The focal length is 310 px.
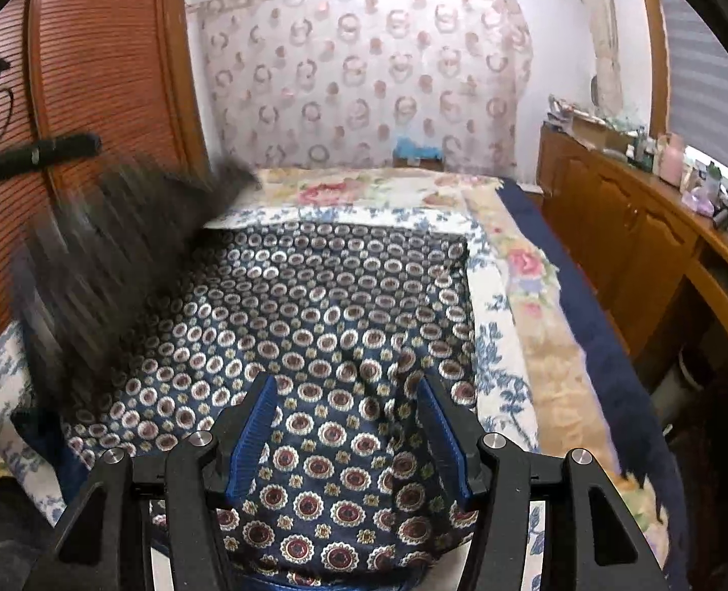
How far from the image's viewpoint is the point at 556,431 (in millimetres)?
391

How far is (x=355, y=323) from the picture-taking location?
221 mm

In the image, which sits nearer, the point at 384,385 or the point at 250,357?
the point at 384,385

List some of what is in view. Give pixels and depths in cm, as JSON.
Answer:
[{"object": "bed", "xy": [522, 266], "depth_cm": 75.6}, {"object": "dark patterned garment", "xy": [304, 306], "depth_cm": 24.1}]

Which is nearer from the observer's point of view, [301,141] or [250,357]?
[250,357]

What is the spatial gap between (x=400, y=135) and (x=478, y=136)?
525 mm

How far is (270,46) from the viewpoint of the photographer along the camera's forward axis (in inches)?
60.66

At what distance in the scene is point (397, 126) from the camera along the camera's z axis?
1.855 m

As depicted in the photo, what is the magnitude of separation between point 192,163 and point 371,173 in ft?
2.958

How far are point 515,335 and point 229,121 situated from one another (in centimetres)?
240.5

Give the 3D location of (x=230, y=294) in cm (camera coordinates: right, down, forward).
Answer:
(-11.7, -0.1, 25.7)

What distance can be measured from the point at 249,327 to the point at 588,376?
0.578 meters

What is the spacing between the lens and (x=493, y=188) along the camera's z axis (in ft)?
4.081

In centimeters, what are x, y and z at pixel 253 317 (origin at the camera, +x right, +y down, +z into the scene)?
(-8.6, 1.7, 23.4)

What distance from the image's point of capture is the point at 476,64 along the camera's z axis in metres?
1.472

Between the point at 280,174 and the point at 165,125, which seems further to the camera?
the point at 280,174

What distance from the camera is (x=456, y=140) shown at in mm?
1830

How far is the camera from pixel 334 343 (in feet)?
0.684
